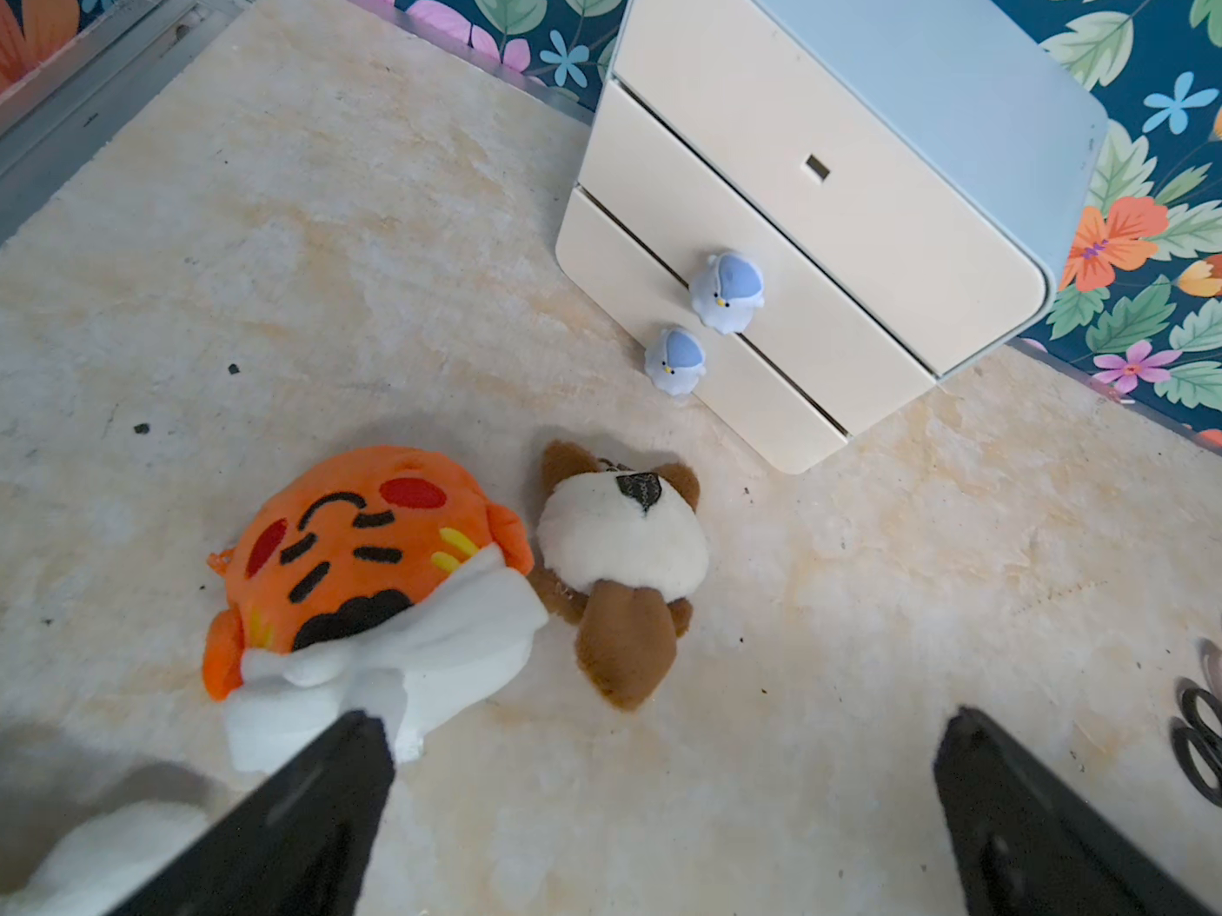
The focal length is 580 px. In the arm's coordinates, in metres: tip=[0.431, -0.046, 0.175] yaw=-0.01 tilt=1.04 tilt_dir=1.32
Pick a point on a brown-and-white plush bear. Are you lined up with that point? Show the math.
Brown-and-white plush bear: pixel (622, 543)
Where the gripper would land if lowered vertically: (519, 753)
Offset right in the image: about 0.025 m
Offset up in the image: about 0.068 m
Image right, in the arm's axes = (cos(yaw), sin(yaw)) = (cos(-0.01), sin(-0.01)) = (1.000, -0.010)
Image up, in the arm's axes = (-sin(yaw), cos(yaw)) = (0.010, 1.000)
Move = offset right * image right + offset up * image up = 0.025 * (1.000, -0.010) + 0.068 * (0.010, 1.000) = (0.026, 0.068) m
Goal = tip + move = (0.431, -0.046) + (0.026, 0.068) = (0.457, 0.022) m
Length of the move = sqrt(0.026^2 + 0.068^2) = 0.073 m
Lined up (within 0.02 m)? 0.073 >= 0.02, so no
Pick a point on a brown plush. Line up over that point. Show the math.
Brown plush: pixel (627, 623)
Where the gripper would land if lowered vertically: (519, 753)
Offset right in the image: about 0.030 m
Offset up in the image: about 0.040 m
Image right, in the arm's axes = (cos(yaw), sin(yaw)) = (cos(-0.01), sin(-0.01)) = (1.000, -0.010)
Image up, in the arm's axes = (-sin(yaw), cos(yaw)) = (0.010, 1.000)
Move = offset right * image right + offset up * image up = 0.030 * (1.000, -0.010) + 0.040 * (0.010, 1.000) = (0.030, 0.040) m
Goal = tip + move = (0.431, -0.046) + (0.030, 0.040) = (0.461, -0.006) m
Length of the move = sqrt(0.030^2 + 0.040^2) = 0.050 m
Lined up already (within 0.02 m)? 0.050 >= 0.02, so no
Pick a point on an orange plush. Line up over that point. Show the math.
Orange plush: pixel (367, 532)
Where the gripper would land if lowered vertically: (519, 753)
Offset right in the image: about -0.064 m
Offset up in the image: about 0.056 m
Image right, in the arm's axes = (cos(yaw), sin(yaw)) = (cos(-0.01), sin(-0.01)) = (1.000, -0.010)
Image up, in the arm's axes = (-sin(yaw), cos(yaw)) = (0.010, 1.000)
Move = offset right * image right + offset up * image up = -0.064 * (1.000, -0.010) + 0.056 * (0.010, 1.000) = (-0.063, 0.057) m
Goal = tip + move = (0.431, -0.046) + (-0.063, 0.057) = (0.368, 0.011) m
Length of the move = sqrt((-0.063)^2 + 0.057^2) = 0.085 m
Lined up already (within 0.02 m)? 0.085 >= 0.02, so no
